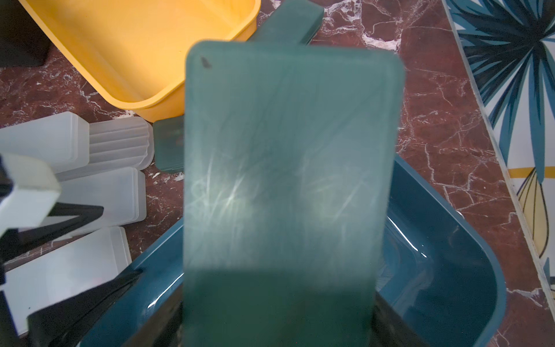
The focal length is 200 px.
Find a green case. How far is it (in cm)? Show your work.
Location: (291, 121)
Endpoints: (184, 193), (387, 198)
Size in pixels = sqrt((387 - 184)^2 + (198 - 193)^2) = 203 px
True size: about 6.8 cm
Distance = focal length * true size / size in pixels = 200 * 6.8 / 203 = 6.7 cm
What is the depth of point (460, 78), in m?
0.314
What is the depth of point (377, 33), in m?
0.342
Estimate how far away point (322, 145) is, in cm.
6.3
